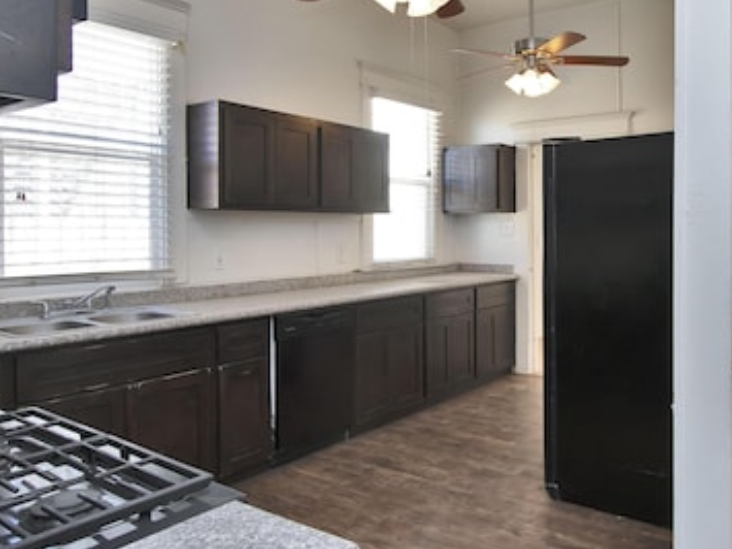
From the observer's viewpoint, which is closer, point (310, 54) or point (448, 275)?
point (310, 54)

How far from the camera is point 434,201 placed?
239 inches

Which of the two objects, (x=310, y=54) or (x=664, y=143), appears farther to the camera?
(x=310, y=54)

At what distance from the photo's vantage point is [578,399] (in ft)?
10.4

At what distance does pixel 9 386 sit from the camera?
2.71 meters

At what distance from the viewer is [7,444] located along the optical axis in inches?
49.7

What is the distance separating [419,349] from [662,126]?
2.78m

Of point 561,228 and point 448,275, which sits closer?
point 561,228

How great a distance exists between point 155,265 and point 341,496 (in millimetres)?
1734

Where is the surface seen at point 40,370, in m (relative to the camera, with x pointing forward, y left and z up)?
(2.79, 1.32, -0.38)

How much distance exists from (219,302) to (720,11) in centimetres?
312

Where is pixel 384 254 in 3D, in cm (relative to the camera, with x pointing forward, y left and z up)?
(556, -18, 18)

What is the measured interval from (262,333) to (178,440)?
701 millimetres

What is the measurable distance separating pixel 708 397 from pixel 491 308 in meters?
3.71

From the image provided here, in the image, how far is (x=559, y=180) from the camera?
10.2ft

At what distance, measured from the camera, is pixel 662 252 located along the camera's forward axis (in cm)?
280

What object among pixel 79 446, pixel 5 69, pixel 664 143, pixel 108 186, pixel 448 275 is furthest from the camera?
pixel 448 275

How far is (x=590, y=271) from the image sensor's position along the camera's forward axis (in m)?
3.05

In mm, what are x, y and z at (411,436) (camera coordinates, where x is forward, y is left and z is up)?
(4294, -324, -1084)

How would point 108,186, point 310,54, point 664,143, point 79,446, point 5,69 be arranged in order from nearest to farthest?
point 5,69
point 79,446
point 664,143
point 108,186
point 310,54

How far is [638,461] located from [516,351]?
9.83ft

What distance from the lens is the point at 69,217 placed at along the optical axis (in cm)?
357

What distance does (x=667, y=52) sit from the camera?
4.89 metres
